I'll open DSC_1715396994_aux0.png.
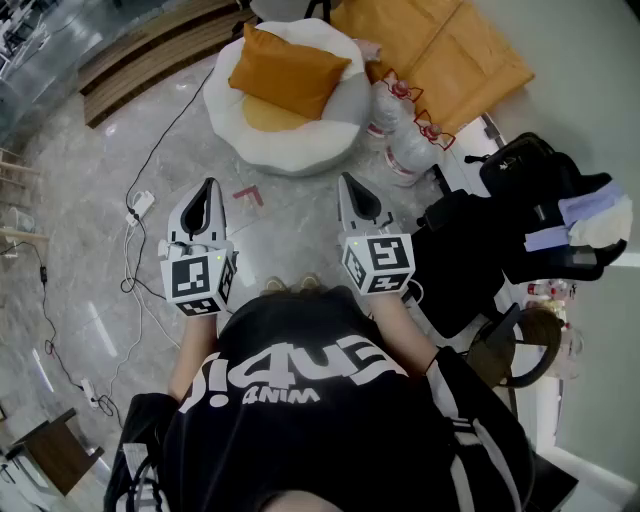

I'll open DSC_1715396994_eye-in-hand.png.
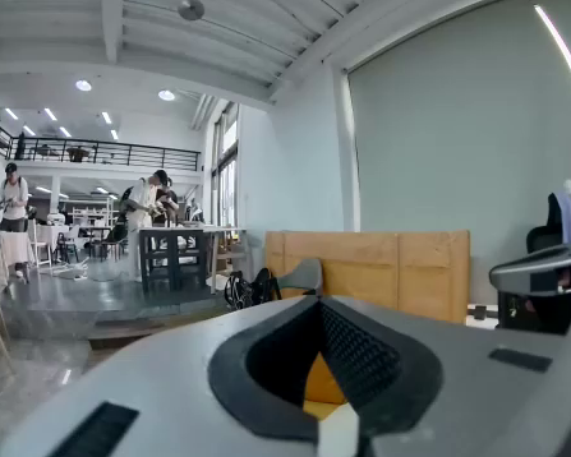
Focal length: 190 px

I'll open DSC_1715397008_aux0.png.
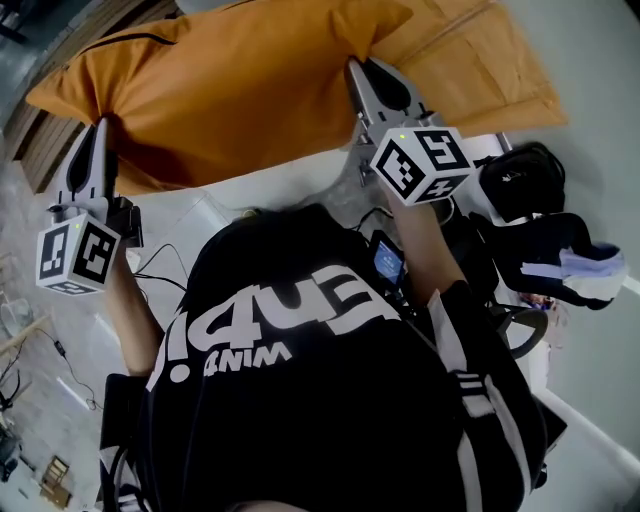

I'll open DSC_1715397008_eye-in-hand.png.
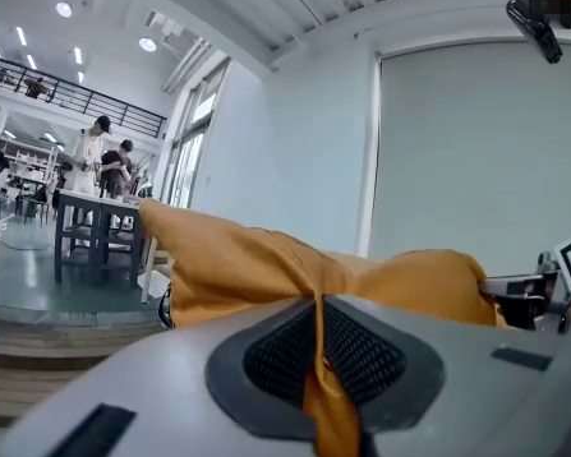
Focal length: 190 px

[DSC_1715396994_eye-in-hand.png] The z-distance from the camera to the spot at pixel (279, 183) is 7 feet.
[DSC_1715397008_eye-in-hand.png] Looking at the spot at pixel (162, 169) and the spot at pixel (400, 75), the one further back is the spot at pixel (162, 169).
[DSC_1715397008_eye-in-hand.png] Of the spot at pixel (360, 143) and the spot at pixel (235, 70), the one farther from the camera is the spot at pixel (235, 70).
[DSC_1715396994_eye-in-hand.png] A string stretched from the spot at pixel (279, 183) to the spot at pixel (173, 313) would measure 6 feet.
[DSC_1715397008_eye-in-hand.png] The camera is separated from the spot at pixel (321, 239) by 4 feet.
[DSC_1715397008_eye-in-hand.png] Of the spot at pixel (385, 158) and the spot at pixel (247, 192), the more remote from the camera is the spot at pixel (247, 192).
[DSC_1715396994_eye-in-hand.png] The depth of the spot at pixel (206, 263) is 8 feet.
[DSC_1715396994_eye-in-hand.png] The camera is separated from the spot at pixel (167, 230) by 7 feet.
